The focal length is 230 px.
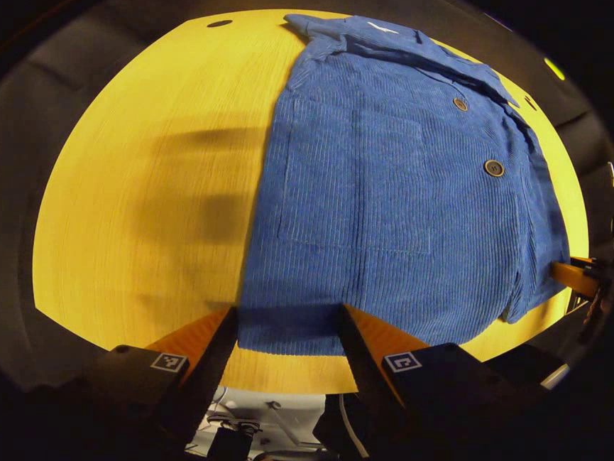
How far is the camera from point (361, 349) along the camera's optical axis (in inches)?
3.78

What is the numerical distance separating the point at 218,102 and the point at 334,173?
13.1 centimetres

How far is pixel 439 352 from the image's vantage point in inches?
2.76

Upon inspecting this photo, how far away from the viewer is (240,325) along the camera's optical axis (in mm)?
135

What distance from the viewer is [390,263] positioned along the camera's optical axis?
0.142 m

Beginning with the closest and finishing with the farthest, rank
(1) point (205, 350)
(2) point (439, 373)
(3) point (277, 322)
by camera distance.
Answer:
(2) point (439, 373)
(1) point (205, 350)
(3) point (277, 322)

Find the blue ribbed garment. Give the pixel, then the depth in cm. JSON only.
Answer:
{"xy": [392, 185], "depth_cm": 15.2}

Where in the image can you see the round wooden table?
(145, 199)

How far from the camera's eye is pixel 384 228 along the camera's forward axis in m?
0.145

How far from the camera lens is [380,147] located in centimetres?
15.7

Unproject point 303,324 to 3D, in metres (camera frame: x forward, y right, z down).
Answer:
(0.136, -0.001, 0.070)

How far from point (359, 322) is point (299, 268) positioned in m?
0.053

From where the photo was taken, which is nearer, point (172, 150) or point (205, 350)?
point (205, 350)

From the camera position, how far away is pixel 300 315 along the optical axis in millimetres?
136

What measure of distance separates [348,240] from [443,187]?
93 millimetres

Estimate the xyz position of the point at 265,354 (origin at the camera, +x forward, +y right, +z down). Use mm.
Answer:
(136, -27, 99)

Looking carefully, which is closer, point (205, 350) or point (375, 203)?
point (205, 350)

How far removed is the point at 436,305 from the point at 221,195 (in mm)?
179

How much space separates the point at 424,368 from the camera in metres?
0.062
